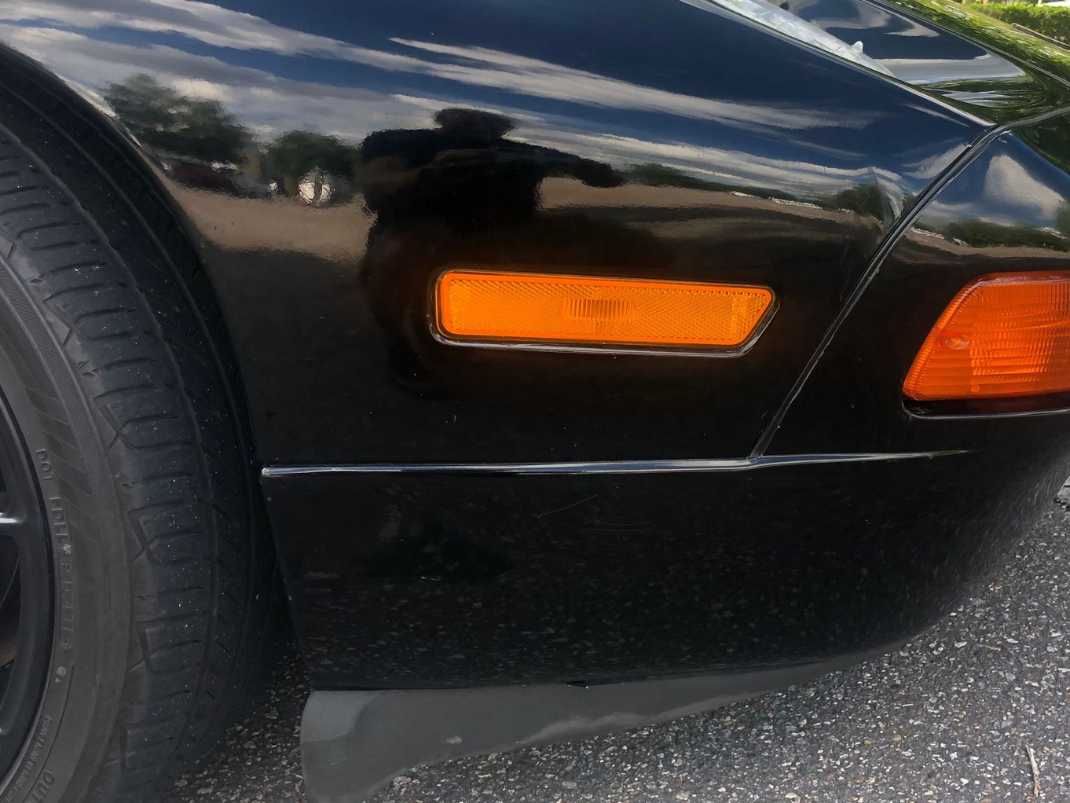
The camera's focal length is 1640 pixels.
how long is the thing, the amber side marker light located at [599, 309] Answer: ~20.5 cm.
